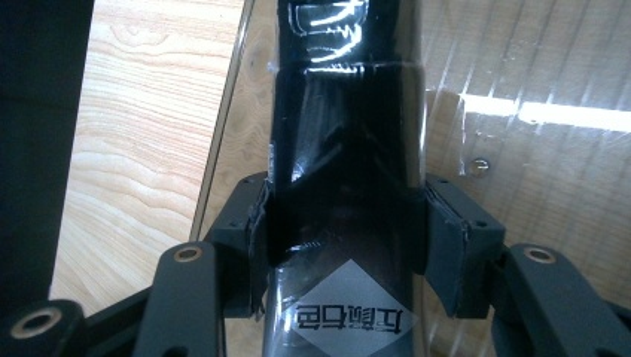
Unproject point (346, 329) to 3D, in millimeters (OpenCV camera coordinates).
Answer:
(8, 37, 79)

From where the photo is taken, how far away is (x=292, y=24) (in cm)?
7.9

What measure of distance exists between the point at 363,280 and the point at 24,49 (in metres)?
1.098

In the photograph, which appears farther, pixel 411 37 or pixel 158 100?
pixel 158 100

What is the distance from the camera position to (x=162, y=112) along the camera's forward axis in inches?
9.26

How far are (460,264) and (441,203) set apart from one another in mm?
16

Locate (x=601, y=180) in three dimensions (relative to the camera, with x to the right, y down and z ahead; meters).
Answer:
(0.106, 0.001, 0.119)

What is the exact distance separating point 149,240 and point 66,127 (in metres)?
0.935

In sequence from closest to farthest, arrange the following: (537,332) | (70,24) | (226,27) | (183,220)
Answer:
(537,332)
(226,27)
(183,220)
(70,24)

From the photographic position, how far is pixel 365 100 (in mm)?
77

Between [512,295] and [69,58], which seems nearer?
[512,295]

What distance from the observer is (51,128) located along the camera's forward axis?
0.913m

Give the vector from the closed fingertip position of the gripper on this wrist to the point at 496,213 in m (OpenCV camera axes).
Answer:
(0.067, 0.008, 0.023)

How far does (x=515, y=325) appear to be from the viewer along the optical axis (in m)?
0.065

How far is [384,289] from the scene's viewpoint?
0.261 feet

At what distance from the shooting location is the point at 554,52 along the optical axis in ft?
0.407

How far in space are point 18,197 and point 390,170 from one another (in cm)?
119.9

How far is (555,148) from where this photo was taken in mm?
125

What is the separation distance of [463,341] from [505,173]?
0.076m

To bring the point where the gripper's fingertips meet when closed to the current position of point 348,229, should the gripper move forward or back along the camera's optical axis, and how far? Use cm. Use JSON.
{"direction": "back", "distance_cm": 3.2}

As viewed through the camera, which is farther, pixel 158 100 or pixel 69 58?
pixel 69 58

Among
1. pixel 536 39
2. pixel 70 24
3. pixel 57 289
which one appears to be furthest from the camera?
pixel 70 24

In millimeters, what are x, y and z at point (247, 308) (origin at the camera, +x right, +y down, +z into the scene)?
(-16, 30, 75)

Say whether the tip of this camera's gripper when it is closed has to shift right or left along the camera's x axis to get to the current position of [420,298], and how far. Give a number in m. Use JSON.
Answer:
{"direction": "right", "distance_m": 0.019}

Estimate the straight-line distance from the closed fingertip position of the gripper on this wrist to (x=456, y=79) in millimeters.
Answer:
78

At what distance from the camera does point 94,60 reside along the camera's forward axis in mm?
278

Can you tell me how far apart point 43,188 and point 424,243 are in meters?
1.195
